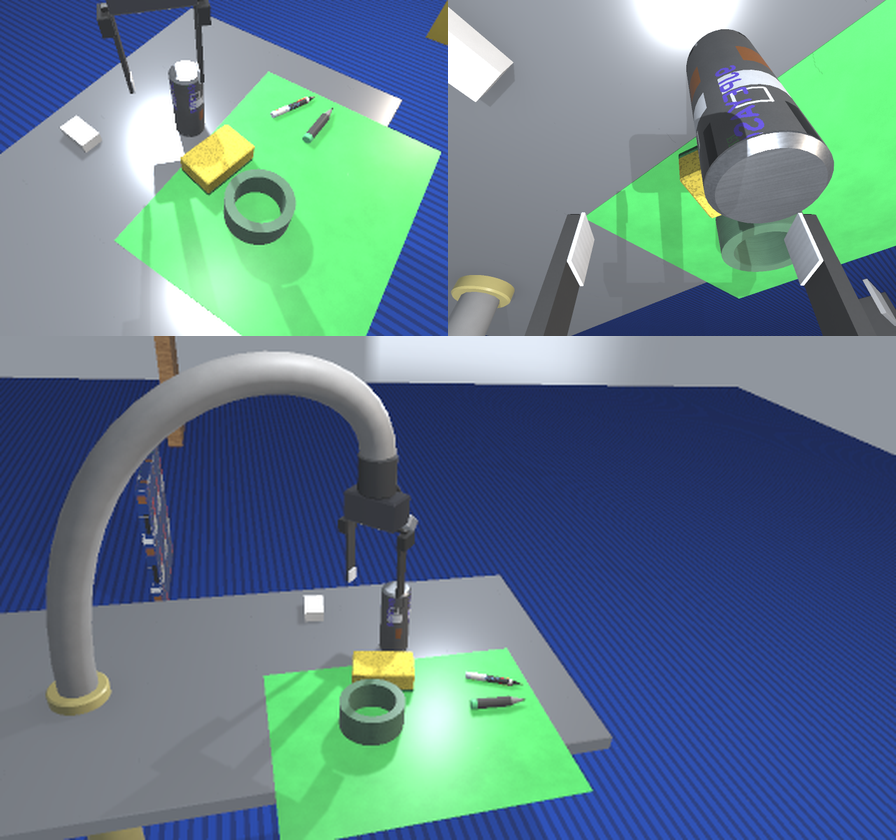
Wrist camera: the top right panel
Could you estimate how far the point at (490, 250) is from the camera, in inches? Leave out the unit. 15.1
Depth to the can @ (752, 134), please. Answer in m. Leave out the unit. 0.097
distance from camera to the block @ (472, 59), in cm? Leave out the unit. 18.1
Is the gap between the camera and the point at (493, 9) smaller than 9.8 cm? no
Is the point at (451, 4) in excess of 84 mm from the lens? yes
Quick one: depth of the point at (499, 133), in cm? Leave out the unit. 24.7
